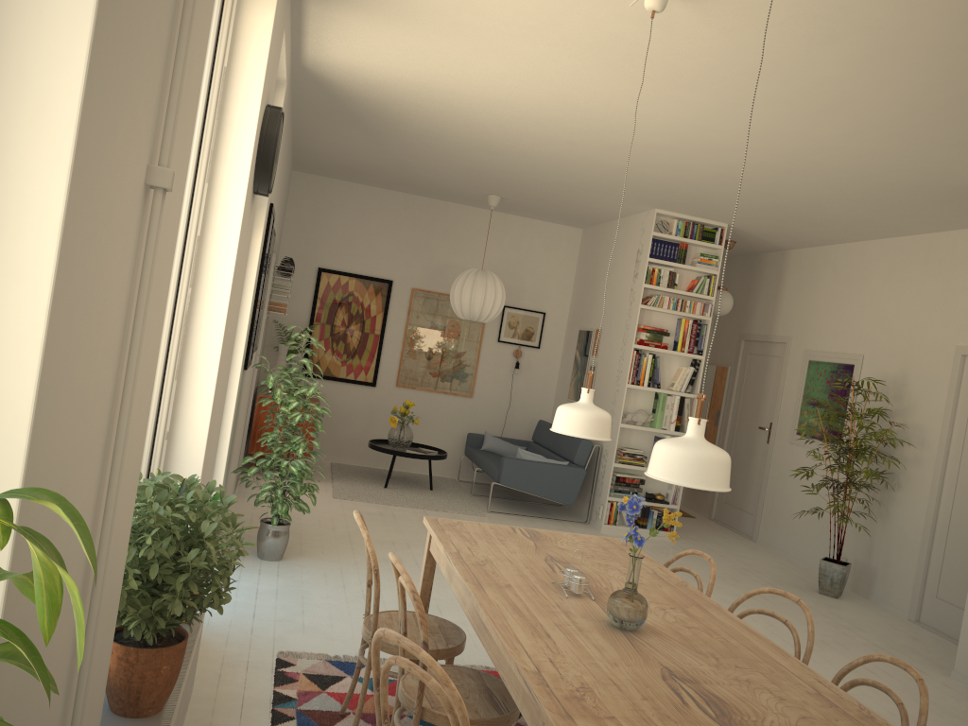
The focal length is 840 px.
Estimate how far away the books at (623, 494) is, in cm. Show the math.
Edge pixels: (609, 496), (641, 493)
True span: about 28.6 cm
Span in pixels = sqrt((641 - 609)^2 + (496 - 493)^2) = 32 px
Depth = focal length * true span / span in pixels = 840 * 28.6 / 32 = 750.8 cm
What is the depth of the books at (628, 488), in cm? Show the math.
Edge pixels: (610, 488), (641, 490)
True span: about 28.7 cm
Span in pixels = sqrt((641 - 610)^2 + (490 - 488)^2) = 31 px
Depth = focal length * true span / span in pixels = 840 * 28.7 / 31 = 777.7 cm
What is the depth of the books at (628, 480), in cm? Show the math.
Edge pixels: (613, 478), (644, 484)
True span: about 29.0 cm
Span in pixels = sqrt((644 - 613)^2 + (484 - 478)^2) = 32 px
Depth = focal length * true span / span in pixels = 840 * 29.0 / 32 = 761.2 cm
